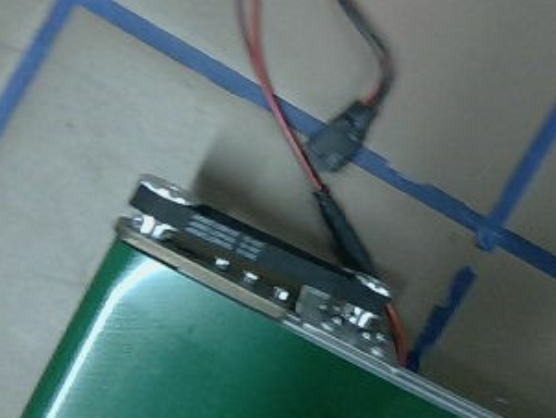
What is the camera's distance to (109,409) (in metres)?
0.373

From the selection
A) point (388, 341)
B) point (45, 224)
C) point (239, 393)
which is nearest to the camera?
point (239, 393)

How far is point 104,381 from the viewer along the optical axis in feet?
1.220

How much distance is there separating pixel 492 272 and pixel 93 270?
20.0 centimetres

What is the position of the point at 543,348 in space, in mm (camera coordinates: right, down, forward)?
(136, 72, 427)

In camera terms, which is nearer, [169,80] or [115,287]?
[115,287]

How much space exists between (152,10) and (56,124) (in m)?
0.073

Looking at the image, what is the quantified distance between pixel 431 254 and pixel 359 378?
0.299 feet

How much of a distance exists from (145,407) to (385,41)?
203mm

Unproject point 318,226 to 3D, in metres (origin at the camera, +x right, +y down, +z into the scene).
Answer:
(0.020, 0.009, 0.430)

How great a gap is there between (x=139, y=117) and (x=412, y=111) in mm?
134

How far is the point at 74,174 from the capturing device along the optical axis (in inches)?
17.19

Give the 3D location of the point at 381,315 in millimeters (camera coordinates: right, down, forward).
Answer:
(48, 49, 393)

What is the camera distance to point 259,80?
1.389 feet

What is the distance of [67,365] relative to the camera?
14.71 inches

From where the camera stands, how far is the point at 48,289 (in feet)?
1.456

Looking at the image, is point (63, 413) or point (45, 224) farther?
point (45, 224)

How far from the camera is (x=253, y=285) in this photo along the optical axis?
14.49 inches

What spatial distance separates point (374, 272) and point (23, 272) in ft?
0.572

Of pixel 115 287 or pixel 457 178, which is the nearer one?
pixel 115 287

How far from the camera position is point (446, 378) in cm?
43.3

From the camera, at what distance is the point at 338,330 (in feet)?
1.229

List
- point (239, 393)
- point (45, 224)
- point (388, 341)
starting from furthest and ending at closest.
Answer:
point (45, 224)
point (388, 341)
point (239, 393)
